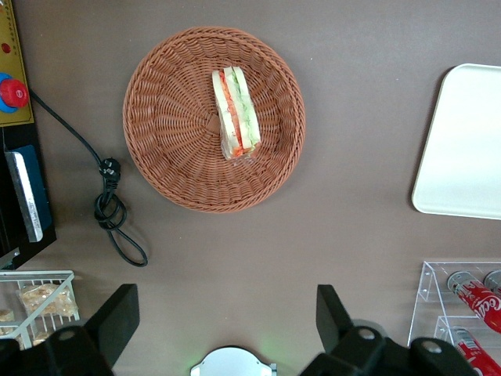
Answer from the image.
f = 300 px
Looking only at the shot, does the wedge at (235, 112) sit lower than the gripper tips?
no
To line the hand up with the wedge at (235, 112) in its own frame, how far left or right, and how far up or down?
left 11 mm / up 120 mm
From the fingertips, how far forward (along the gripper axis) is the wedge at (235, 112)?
approx. 298 mm
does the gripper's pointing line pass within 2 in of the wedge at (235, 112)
no
